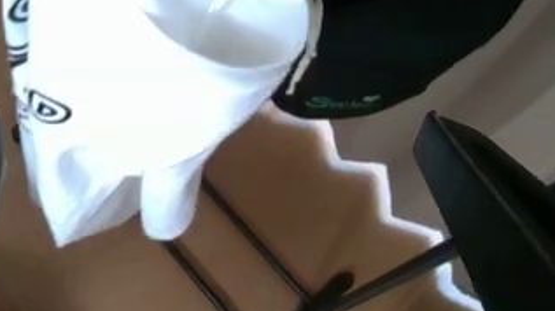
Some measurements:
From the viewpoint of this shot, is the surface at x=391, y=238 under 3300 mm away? yes
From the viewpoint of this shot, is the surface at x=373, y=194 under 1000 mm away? no
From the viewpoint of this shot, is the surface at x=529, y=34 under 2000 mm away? yes
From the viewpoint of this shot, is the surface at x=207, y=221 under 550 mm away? no
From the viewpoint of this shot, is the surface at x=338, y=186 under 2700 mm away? yes
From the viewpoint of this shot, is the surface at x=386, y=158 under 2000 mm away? yes
